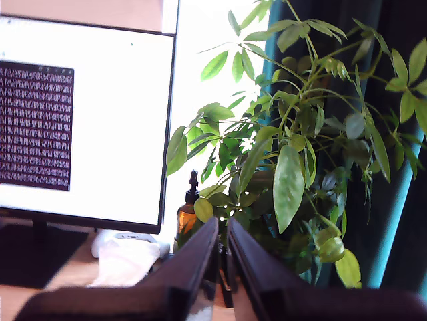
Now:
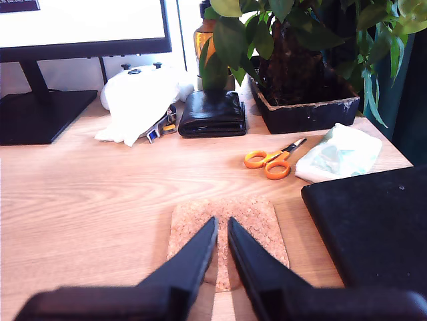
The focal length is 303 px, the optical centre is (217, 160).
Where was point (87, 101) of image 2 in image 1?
[78, 245]
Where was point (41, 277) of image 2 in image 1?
out of view
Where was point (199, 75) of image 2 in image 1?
[176, 239]
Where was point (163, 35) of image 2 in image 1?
[156, 223]
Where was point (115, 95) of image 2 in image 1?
[107, 254]
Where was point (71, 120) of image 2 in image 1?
[62, 264]
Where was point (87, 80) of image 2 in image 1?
hidden
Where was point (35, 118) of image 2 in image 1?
[31, 258]
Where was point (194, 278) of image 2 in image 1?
on the gripper
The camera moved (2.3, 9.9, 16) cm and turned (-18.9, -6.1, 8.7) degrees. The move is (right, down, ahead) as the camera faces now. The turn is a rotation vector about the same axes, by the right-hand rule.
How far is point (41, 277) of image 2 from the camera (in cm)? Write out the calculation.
In image 1: out of view, so can't triangulate
Depth by eye ≈ 25.8 cm
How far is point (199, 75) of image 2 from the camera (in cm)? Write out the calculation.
In image 1: (176, 239)
Lens distortion: small
Corrected for the turn = (176, 239) rotated by (18.9, 6.1, -8.7) degrees = (214, 140)
Parallax in y = 140 − 75 = 65 px
Pixels from centre = 140 − 160 = -20 px
Depth = (focal length × move down − pixels from centre × move ahead) ÷ parallax = (303 × 9.9 − (-20) × 16) ÷ 65 = (2999.7 − (-320)) ÷ 65 = 3319.7 ÷ 65 = 51.1 cm
